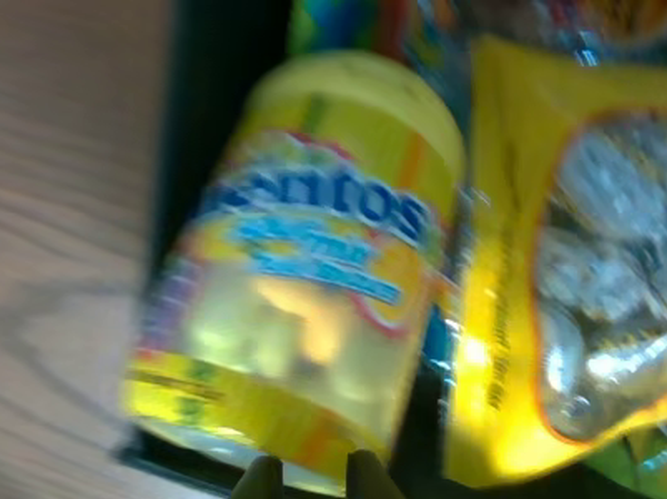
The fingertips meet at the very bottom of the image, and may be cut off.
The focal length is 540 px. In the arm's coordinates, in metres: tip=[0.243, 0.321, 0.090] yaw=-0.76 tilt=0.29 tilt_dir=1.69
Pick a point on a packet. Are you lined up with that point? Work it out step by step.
Packet: pixel (271, 371)
Going straight down, the gripper lands at: (309, 482)
Offset right in the picture ≈ -0.008 m
Offset up in the picture ≈ 0.020 m
Picture right, in the arm's axes = (cos(yaw), sin(yaw)) = (cos(-0.76), sin(-0.76)) = (0.725, -0.689)
Picture up, in the arm's axes = (-sin(yaw), cos(yaw)) = (0.689, 0.725)
Move = offset right · picture right + offset up · picture up = -0.008 · (0.725, -0.689) + 0.020 · (0.689, 0.725) = (0.008, 0.020) m
Goal = tip + move = (0.243, 0.321) + (0.008, 0.020) = (0.251, 0.341) m
Distance to move = √(0.008² + 0.020²) = 0.022 m
Lined up (within 0.02 m)? 0.022 ≥ 0.02, so no
